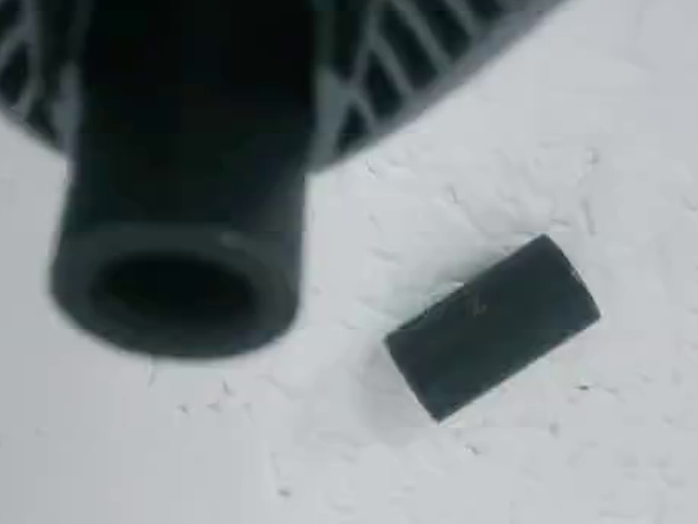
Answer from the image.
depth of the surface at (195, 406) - 25.2 cm
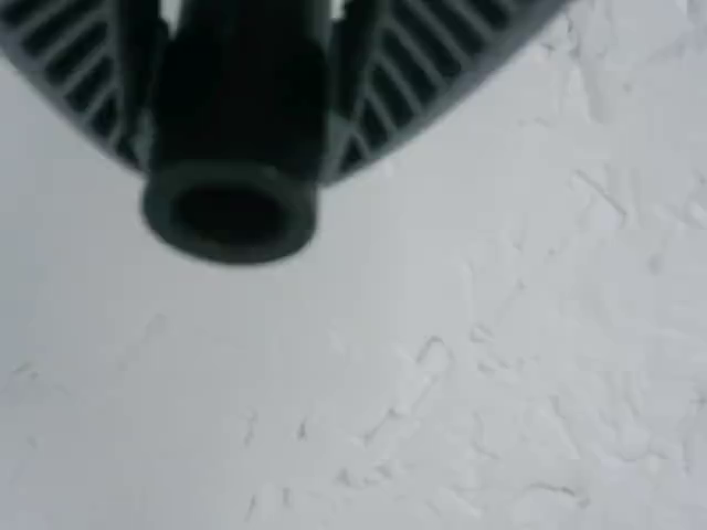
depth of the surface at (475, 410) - 19.7 cm
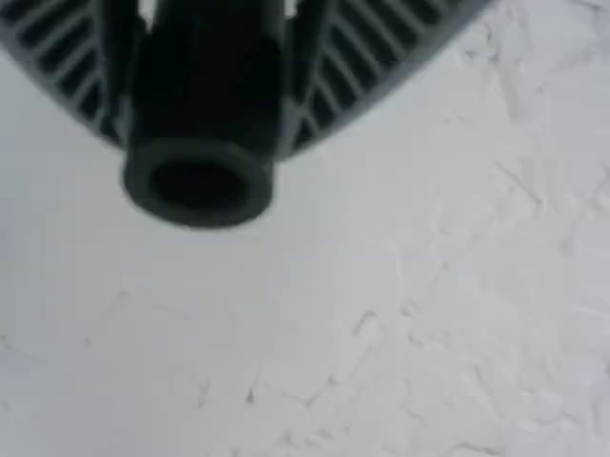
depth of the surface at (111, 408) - 18.6 cm
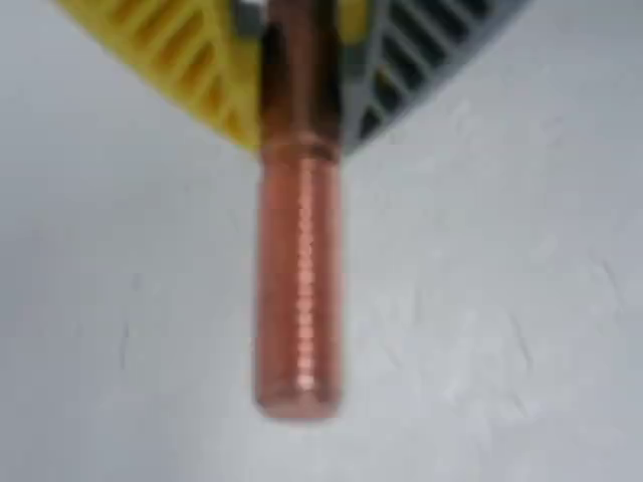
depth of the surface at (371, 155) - 20.7 cm
